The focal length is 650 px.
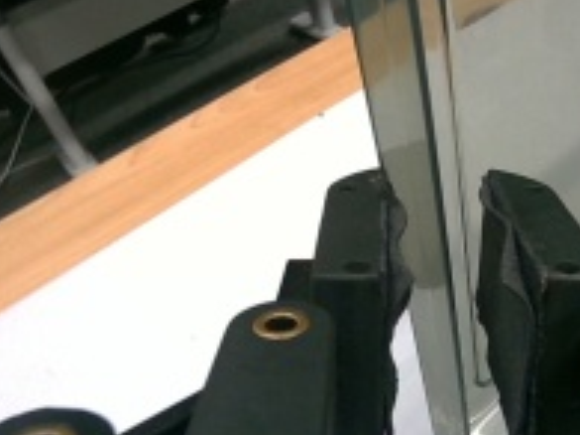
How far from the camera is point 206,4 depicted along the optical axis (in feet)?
6.745

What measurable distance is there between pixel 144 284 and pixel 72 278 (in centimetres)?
3.5

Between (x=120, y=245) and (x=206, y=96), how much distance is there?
1.527 meters

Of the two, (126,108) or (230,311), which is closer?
(230,311)

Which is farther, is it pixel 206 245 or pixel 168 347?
pixel 206 245

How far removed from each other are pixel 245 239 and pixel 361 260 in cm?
19.3

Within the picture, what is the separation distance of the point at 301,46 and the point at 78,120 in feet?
2.078

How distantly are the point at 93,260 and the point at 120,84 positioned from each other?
173.9 centimetres

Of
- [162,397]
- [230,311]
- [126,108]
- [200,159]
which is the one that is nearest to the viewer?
[162,397]

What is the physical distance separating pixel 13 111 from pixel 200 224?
5.281 ft

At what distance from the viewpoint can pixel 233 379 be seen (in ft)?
0.219

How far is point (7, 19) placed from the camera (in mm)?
1436

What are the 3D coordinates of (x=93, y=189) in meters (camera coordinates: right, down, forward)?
(-0.103, -0.015, 0.370)

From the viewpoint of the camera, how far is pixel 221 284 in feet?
0.848

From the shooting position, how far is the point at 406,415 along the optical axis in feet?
0.633

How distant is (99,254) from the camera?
0.292 m

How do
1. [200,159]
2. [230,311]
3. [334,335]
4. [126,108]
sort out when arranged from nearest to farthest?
[334,335] < [230,311] < [200,159] < [126,108]

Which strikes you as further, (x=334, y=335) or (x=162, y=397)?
(x=162, y=397)

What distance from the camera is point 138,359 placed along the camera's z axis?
24.1 cm

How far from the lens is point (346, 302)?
8.1cm

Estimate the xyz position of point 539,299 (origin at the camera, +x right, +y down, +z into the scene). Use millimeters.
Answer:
(32, 10, 79)

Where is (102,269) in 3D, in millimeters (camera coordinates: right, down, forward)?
(-77, 22, 285)

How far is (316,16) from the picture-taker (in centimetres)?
179.4
